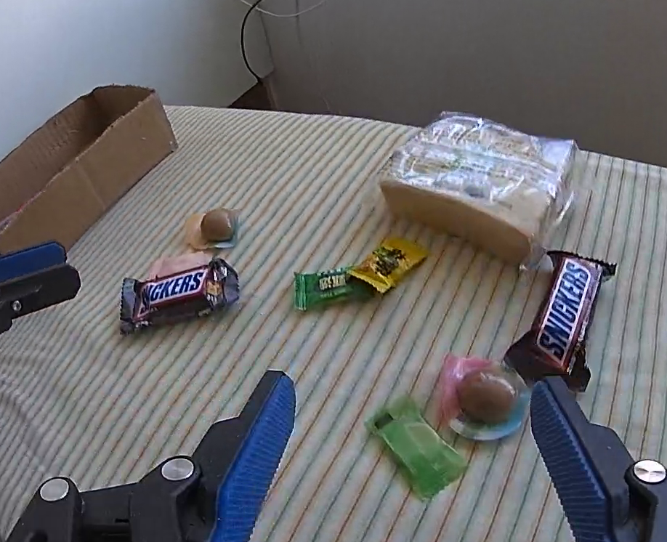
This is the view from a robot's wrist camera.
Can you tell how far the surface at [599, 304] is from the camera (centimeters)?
The camera is 20.8 cm from the surface at [599, 304].
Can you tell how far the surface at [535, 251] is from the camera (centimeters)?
The camera is 21.6 cm from the surface at [535, 251].
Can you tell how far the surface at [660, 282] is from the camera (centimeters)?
The camera is 20.3 cm from the surface at [660, 282].
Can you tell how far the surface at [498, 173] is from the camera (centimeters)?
The camera is 23.1 cm from the surface at [498, 173].
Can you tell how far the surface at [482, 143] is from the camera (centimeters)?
The camera is 24.9 cm from the surface at [482, 143].
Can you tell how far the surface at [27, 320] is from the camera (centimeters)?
The camera is 30.0 cm from the surface at [27, 320].
